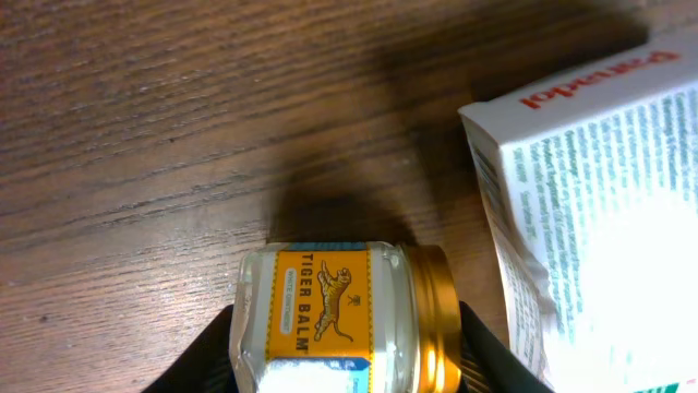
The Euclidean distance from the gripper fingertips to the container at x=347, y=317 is 1 in.
